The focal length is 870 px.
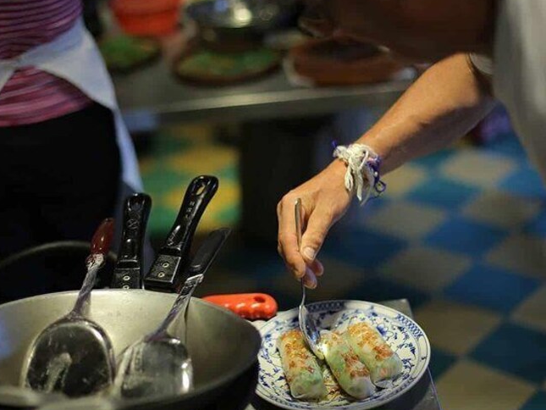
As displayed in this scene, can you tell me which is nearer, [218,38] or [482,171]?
[218,38]

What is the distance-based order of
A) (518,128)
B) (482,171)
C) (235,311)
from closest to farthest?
(518,128)
(235,311)
(482,171)

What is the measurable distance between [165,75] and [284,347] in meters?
1.39

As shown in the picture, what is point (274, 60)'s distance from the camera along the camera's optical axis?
2266 millimetres

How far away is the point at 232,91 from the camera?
2.18 meters

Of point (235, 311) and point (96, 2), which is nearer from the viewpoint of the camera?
point (235, 311)

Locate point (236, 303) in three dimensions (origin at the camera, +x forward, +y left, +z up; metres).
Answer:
(1.13, 0.05, -0.13)

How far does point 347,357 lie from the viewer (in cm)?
102

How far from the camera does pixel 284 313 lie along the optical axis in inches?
45.2

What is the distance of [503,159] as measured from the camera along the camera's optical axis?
3.17m

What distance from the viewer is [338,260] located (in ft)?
8.69

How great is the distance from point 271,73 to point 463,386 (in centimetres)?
91

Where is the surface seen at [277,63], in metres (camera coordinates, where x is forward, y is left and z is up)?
(2.25, -0.01, 0.37)

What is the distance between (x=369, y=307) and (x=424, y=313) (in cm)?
128

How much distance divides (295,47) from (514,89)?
1.60 m

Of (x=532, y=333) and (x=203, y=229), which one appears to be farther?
(x=203, y=229)

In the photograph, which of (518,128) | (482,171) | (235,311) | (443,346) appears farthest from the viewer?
(482,171)

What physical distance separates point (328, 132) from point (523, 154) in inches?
37.6

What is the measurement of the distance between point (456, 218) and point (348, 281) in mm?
515

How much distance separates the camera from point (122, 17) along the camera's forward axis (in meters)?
2.58

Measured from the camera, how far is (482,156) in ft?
10.5

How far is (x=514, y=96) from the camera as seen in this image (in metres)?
0.74

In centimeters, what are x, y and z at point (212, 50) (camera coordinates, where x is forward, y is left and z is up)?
(235, 16, 42)
